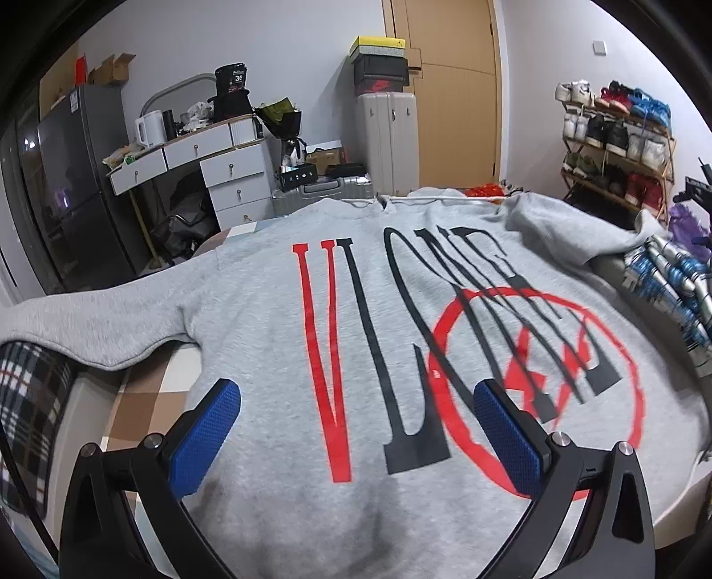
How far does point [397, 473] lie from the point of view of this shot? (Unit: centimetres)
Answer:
13.5
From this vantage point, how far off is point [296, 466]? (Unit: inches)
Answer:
5.9
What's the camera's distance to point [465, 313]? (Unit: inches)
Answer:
8.4
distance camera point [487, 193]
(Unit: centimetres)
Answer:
146.0
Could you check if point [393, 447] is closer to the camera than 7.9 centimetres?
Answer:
Nope
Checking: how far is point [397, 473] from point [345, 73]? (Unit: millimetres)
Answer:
1833
